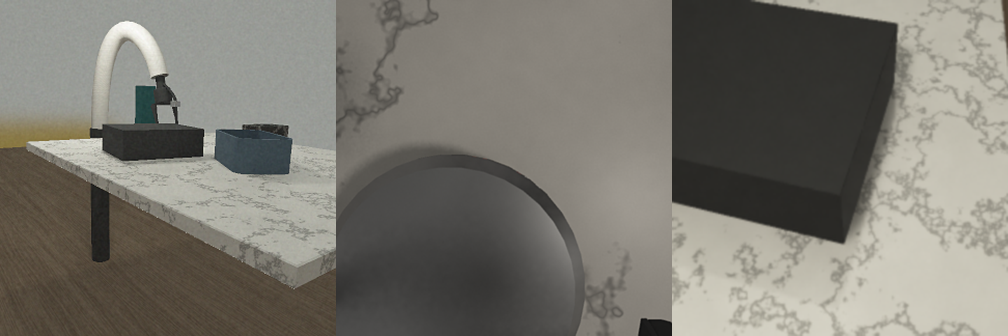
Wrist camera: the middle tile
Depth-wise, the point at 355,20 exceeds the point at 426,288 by 3.4 cm.
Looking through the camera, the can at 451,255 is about 9.8 cm away.
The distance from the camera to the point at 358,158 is 13.4 cm.
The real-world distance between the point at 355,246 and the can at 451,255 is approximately 3.0 cm.
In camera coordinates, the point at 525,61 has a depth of 13.2 cm.
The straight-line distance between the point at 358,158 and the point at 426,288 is 6.5 cm.
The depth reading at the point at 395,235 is 9.8 cm.
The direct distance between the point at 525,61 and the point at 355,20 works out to 7.2 cm.
